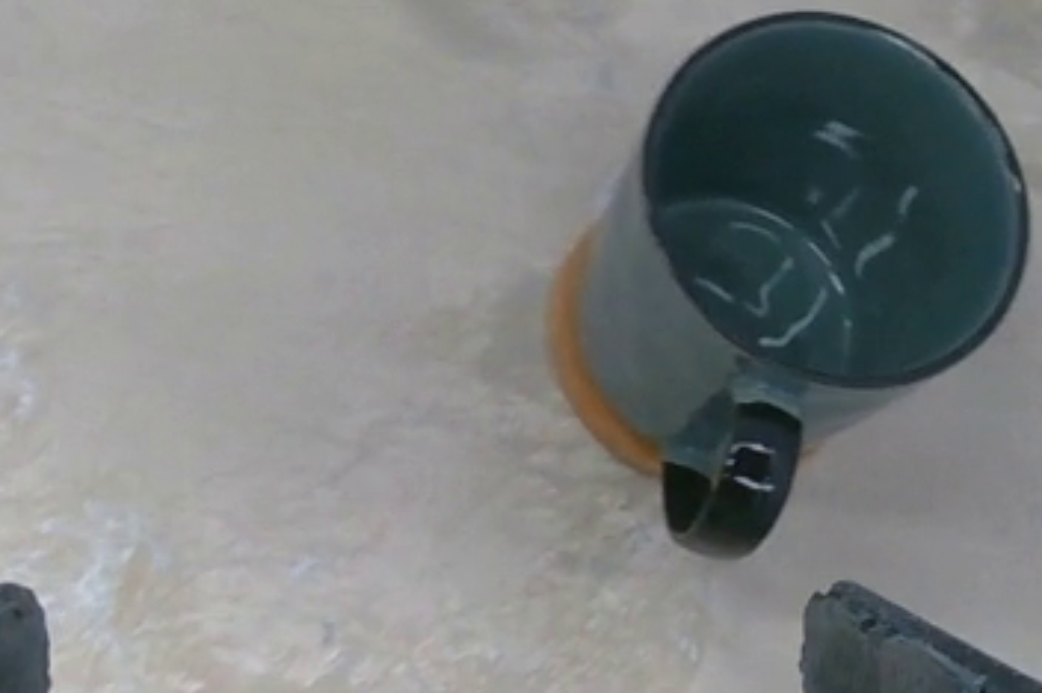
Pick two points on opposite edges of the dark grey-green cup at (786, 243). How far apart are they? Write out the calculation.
True span ≈ 12.8 cm
Endpoints: (586, 426), (967, 80)
Apparent span = √((967 − 586)² + (426 − 80)²) = 515 px
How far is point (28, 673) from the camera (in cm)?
14.1
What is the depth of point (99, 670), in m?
0.327
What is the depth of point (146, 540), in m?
0.337
